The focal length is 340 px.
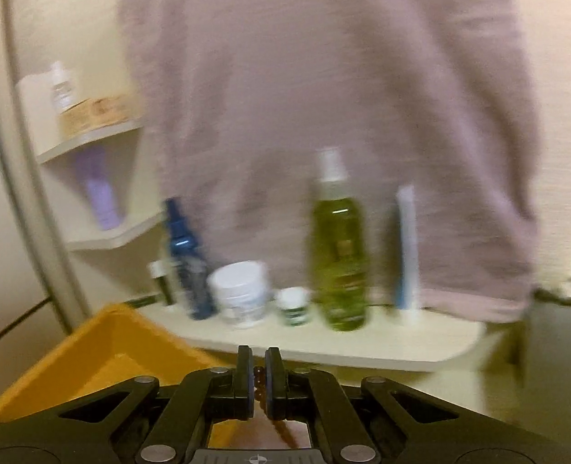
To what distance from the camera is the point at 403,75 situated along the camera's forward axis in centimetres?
26.2

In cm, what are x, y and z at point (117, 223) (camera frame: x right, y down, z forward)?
(-21.3, -1.4, 39.7)

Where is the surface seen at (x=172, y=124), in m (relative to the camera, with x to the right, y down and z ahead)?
(-0.124, -0.124, 0.359)

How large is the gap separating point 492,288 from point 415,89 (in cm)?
20.6

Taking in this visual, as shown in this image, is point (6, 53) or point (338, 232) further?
point (6, 53)

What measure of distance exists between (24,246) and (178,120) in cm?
41.1

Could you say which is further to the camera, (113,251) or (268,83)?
(113,251)

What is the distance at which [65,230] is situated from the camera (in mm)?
387

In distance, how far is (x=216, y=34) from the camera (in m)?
0.300

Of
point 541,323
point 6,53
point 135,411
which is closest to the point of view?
point 135,411

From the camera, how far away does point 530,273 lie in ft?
0.926

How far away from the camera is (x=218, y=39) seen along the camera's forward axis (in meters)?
0.302

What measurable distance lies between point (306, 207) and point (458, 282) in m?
0.175

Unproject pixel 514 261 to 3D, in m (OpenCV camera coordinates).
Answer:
(0.228, 0.022, 0.281)

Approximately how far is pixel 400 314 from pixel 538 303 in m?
0.155

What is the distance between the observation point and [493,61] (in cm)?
22.7

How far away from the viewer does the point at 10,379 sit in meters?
0.421

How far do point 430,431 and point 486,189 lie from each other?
277mm

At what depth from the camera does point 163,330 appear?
1.189 feet

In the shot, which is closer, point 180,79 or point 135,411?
point 135,411

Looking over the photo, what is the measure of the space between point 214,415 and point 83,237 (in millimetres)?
412

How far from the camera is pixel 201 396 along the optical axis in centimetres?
7.3

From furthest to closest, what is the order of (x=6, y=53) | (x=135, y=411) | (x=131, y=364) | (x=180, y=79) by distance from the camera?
(x=6, y=53), (x=131, y=364), (x=180, y=79), (x=135, y=411)
